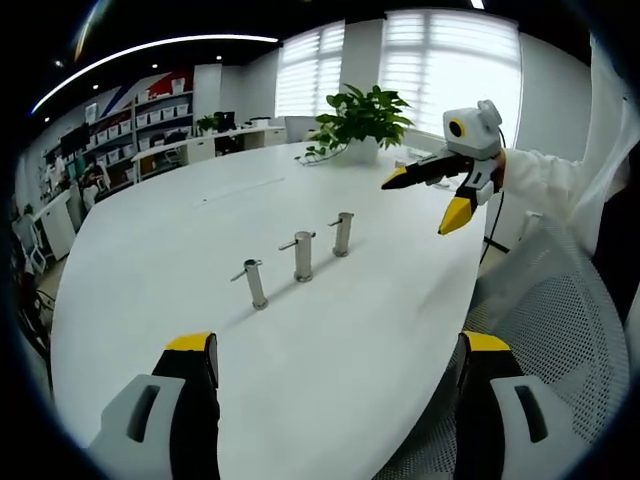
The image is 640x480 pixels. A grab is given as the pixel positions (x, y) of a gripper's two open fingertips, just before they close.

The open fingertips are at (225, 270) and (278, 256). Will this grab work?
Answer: No

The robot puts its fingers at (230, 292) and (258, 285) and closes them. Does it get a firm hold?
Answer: No

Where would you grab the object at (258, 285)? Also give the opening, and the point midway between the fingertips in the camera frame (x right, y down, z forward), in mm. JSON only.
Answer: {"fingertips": [[223, 291], [277, 280]], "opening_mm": 62, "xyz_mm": [-89, 46, 212]}

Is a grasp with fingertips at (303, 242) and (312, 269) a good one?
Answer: Yes

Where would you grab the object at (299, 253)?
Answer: [[275, 266], [322, 253]]

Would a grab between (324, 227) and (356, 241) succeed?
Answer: Yes

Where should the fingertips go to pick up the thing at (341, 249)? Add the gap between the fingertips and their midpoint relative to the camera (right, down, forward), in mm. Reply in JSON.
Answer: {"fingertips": [[333, 229], [353, 235]], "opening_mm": 33, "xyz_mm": [16, -17, 315]}

